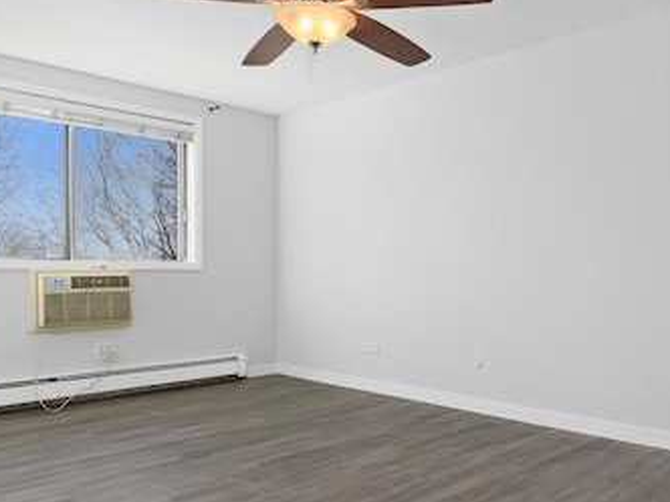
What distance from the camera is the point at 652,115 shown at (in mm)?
3444

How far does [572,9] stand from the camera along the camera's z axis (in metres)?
3.51

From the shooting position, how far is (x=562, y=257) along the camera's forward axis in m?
3.88

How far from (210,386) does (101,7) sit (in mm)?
3258

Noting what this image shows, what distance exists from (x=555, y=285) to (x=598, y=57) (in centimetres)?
151

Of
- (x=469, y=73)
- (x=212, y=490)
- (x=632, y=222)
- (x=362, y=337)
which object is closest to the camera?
(x=212, y=490)

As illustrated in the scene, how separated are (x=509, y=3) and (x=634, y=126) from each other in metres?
1.07

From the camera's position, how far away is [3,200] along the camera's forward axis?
16.9 ft

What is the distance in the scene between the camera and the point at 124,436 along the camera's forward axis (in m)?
4.02

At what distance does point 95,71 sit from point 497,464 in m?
4.32

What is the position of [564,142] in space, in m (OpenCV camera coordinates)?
(1.56, -0.74, 3.90)

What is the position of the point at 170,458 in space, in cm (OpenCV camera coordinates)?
(-90, 117, 349)

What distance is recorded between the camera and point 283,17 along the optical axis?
2.78m

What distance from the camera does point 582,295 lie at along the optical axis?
12.3 feet

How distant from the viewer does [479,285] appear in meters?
4.42

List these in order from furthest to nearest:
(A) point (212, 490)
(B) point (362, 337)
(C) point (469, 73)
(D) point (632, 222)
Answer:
(B) point (362, 337) → (C) point (469, 73) → (D) point (632, 222) → (A) point (212, 490)

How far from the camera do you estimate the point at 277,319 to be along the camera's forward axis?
633cm

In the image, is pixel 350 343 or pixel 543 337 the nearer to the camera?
pixel 543 337

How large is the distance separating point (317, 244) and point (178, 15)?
8.29 ft

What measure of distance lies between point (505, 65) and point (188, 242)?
334 centimetres

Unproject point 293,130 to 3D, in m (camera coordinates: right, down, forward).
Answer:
(-0.37, -1.20, 6.21)

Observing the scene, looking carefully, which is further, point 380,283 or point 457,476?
point 380,283

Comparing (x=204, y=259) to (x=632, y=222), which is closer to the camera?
(x=632, y=222)
